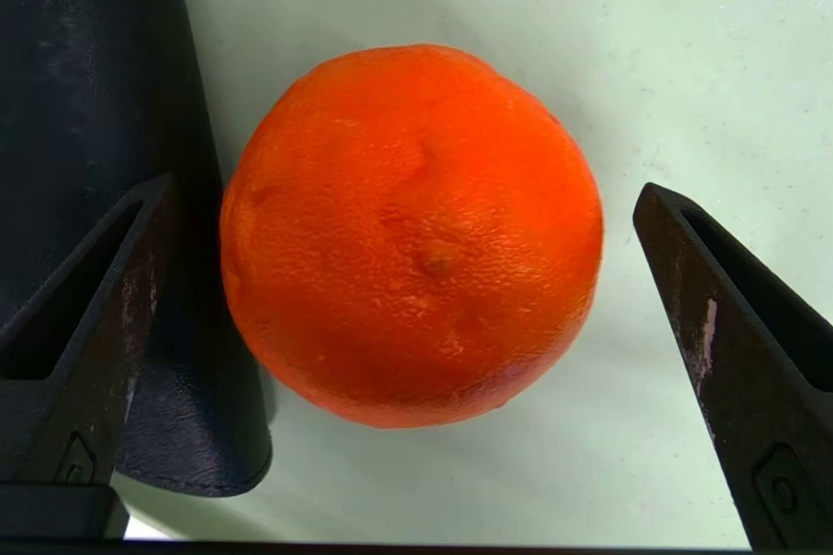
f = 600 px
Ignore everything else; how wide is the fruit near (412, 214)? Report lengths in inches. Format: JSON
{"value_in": 2.5}

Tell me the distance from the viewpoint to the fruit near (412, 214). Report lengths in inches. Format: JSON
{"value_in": 3.4}

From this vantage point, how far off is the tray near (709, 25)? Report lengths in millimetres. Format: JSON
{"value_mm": 148}

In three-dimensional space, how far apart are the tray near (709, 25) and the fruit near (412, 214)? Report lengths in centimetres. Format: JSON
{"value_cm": 11.3}

